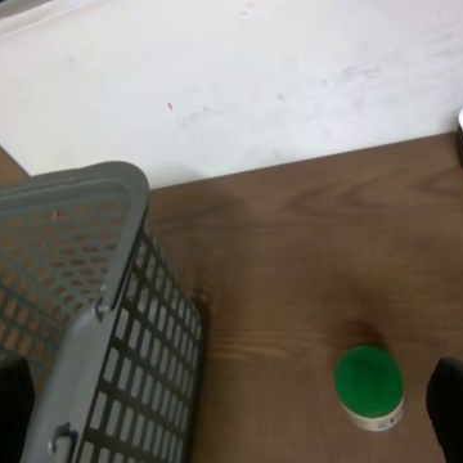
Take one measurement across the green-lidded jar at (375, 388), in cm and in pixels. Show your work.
Actual size ≈ 6.3 cm
Edges: (336, 388), (403, 388)
Apparent size = 403 - 336 = 67 px
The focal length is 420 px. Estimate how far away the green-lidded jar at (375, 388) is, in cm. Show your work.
Depth = focal length · actual size / apparent size = 420 · 6.3 / 67 = 39.5 cm
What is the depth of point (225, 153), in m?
0.749
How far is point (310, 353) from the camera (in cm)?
53.0
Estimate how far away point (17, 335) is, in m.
0.562
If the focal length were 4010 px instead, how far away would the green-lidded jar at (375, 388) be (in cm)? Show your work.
Depth = focal length · actual size / apparent size = 4010 · 6.3 / 67 = 377.1 cm
